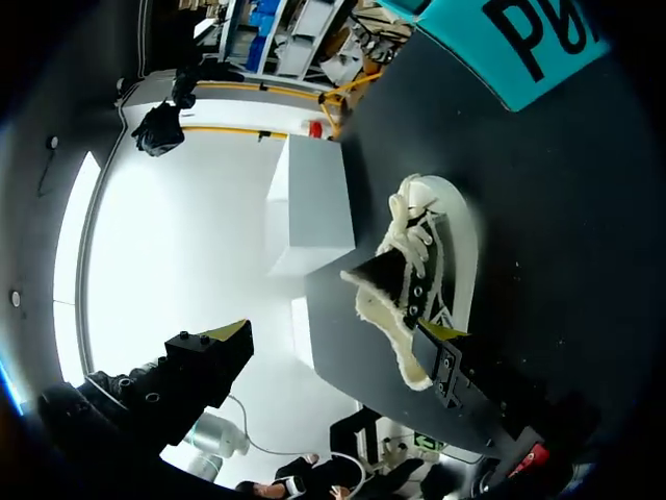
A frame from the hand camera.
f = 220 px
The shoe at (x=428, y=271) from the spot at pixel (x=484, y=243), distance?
7.8 cm
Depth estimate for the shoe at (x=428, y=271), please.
19.9 cm
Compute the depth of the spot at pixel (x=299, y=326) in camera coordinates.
142.9 cm
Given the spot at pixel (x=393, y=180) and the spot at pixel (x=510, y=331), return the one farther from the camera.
the spot at pixel (x=393, y=180)
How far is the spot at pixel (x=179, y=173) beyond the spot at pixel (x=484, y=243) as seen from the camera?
126.7 cm
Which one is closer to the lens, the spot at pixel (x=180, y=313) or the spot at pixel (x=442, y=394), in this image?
the spot at pixel (x=442, y=394)
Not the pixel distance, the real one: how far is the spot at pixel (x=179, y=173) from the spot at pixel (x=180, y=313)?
114.8 cm
